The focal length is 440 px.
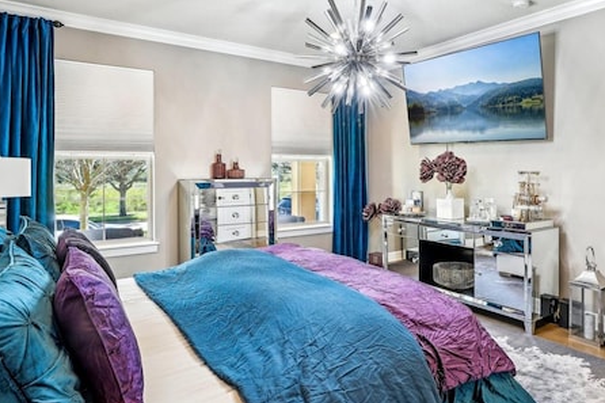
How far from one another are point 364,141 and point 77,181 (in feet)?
10.1

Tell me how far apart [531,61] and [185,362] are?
3501mm

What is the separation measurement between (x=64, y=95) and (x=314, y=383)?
3.50 m

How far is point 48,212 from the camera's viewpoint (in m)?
3.83

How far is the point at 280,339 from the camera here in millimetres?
1639

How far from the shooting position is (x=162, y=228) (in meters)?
4.41

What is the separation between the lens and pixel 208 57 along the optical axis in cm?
454

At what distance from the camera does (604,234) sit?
3398mm

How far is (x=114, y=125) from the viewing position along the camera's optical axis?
4132 mm

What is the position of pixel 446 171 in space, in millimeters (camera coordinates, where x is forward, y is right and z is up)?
(4115, 1392, 288)

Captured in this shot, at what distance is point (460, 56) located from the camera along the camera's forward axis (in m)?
4.08

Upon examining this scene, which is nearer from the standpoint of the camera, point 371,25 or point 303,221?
point 371,25

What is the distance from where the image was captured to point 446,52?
4.61 meters

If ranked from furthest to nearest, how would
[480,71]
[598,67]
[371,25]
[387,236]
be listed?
[387,236]
[480,71]
[598,67]
[371,25]

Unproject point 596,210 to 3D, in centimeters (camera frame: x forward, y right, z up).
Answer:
(344, 244, -8)

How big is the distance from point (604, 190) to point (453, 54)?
6.01 feet

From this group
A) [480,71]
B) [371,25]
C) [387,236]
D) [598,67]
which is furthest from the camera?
[387,236]

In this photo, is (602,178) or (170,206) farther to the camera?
(170,206)

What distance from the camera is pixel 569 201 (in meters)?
3.64

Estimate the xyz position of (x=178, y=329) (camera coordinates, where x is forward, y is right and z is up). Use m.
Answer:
(2.03, -0.53, -0.55)

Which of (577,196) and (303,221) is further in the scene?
(303,221)

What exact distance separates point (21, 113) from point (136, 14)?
3.92ft

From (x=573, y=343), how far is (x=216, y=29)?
4007 mm
